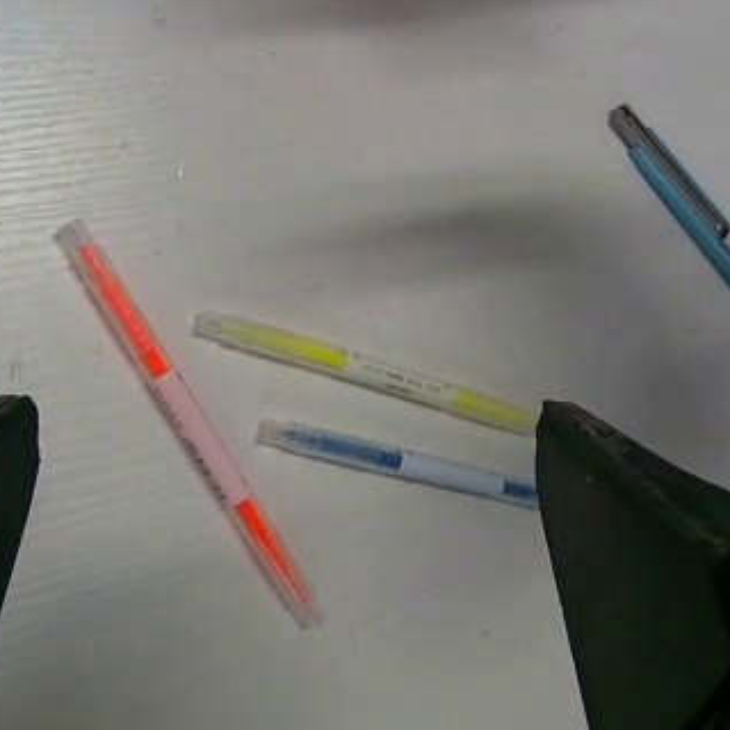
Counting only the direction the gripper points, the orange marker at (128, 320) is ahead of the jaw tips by 9.1 centimetres.
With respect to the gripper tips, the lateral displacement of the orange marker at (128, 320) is 5.2 centimetres to the left.
